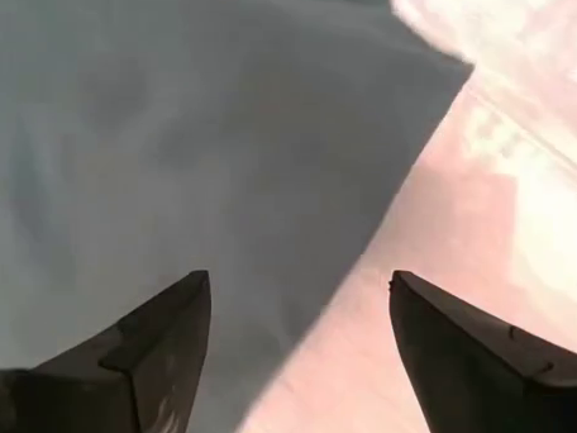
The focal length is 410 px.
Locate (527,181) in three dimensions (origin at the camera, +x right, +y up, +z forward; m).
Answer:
(0.068, 0.010, 0.122)

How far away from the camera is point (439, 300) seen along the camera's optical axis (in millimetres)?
87

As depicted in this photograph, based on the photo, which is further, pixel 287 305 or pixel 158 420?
pixel 287 305

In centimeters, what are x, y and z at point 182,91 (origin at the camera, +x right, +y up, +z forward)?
(-3.3, 3.9, 12.7)

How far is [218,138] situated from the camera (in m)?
0.129

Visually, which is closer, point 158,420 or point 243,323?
point 158,420

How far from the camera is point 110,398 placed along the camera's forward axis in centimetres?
4.9

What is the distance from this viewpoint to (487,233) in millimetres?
126

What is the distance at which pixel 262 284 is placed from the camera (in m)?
0.137

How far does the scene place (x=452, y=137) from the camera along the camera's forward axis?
0.399ft

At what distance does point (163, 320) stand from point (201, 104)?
0.077 m

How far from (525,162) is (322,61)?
65mm

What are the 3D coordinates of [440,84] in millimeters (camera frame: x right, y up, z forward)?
(43, 37, 119)

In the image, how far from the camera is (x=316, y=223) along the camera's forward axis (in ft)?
0.431

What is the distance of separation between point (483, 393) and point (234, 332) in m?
0.090

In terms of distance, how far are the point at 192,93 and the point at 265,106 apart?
0.077 feet

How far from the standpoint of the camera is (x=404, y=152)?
124 mm

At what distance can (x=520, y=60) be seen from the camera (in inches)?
4.54

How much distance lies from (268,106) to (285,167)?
0.019 metres

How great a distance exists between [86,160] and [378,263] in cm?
10.3
